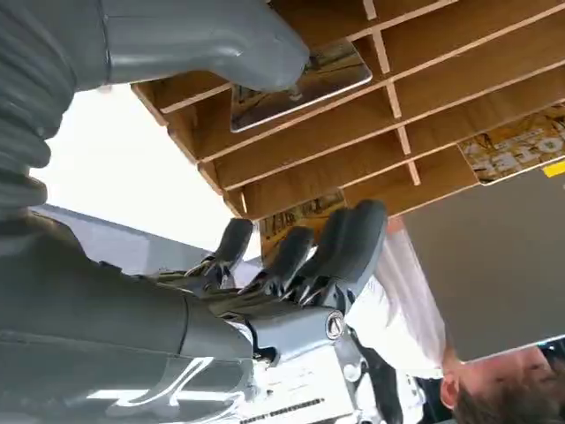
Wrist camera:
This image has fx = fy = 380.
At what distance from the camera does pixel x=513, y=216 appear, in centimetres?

34.0 centimetres

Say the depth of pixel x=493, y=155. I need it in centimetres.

18.4 centimetres

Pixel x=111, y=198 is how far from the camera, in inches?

15.0 inches

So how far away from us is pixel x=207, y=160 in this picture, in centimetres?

18.9 centimetres

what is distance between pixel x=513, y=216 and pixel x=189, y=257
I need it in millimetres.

1378 millimetres

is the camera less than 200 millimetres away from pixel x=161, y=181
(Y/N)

N

